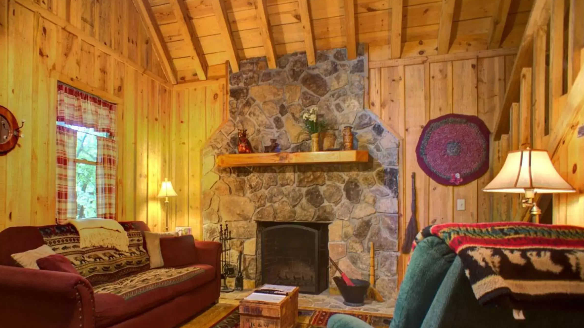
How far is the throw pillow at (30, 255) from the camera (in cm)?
267.6
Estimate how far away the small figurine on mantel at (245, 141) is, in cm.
490.6
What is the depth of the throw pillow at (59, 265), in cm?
251.4
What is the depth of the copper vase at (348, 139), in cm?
446.1
